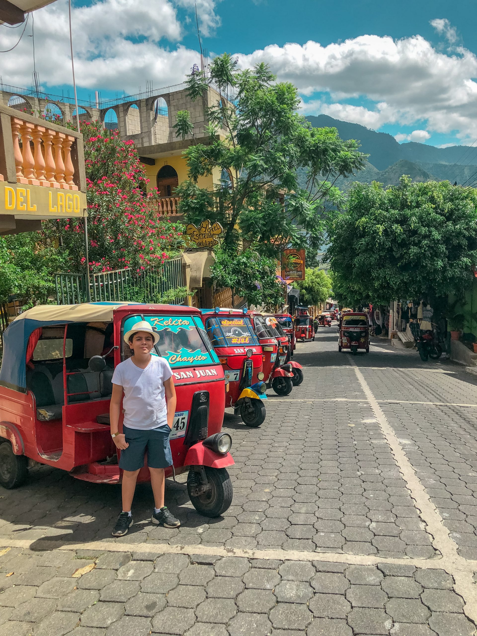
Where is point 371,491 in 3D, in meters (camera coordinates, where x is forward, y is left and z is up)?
(4.98, -1.40, -1.83)

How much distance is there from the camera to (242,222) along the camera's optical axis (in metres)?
16.6

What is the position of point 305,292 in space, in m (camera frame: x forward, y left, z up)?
(57.03, -8.07, 3.04)

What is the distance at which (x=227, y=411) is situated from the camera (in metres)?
9.55

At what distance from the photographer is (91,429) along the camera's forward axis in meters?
4.41

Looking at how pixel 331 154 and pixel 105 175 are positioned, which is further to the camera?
pixel 331 154

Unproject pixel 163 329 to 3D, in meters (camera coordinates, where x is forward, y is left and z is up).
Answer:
(4.79, 0.76, -0.11)

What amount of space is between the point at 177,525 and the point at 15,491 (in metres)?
2.32

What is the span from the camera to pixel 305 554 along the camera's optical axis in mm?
3701

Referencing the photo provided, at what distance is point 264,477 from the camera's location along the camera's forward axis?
5.52m

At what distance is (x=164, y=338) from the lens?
4.77 meters

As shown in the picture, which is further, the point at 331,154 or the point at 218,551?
the point at 331,154

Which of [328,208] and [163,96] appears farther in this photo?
[163,96]

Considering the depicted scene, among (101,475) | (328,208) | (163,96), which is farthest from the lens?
(163,96)

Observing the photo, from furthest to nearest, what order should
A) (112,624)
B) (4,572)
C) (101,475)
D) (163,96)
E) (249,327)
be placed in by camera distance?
(163,96)
(249,327)
(101,475)
(4,572)
(112,624)

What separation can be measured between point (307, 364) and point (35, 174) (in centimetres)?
1364

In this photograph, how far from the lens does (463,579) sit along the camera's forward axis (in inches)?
130

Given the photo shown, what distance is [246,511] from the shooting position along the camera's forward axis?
4539 millimetres

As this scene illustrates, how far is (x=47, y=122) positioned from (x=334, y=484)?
21.2 feet

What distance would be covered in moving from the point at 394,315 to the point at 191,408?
38137 millimetres

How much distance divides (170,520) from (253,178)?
50.2 feet

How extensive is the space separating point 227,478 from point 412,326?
27920 mm

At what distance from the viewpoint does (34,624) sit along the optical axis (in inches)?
116
